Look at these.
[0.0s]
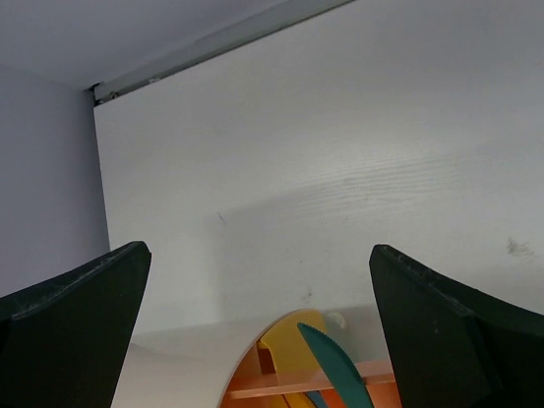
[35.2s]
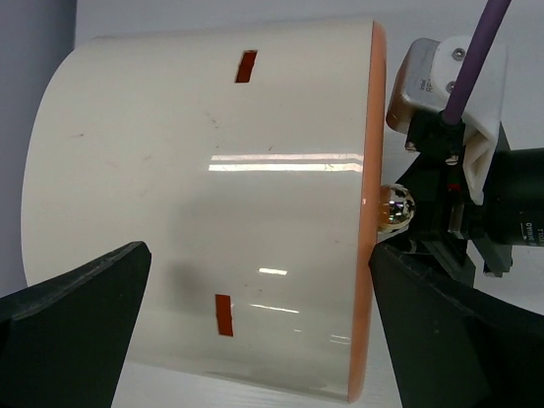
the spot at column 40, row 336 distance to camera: 80mm
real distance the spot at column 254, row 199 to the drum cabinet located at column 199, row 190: 25mm
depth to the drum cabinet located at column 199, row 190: 164mm
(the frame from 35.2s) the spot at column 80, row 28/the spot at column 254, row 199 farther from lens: the spot at column 80, row 28
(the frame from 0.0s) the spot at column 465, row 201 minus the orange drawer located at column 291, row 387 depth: 144mm
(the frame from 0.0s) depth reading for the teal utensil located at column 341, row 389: 177mm
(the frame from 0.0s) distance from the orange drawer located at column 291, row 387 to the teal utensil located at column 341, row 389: 26mm
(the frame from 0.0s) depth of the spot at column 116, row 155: 533mm
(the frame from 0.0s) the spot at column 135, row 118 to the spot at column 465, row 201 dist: 414mm
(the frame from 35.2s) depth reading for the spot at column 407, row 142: 184mm
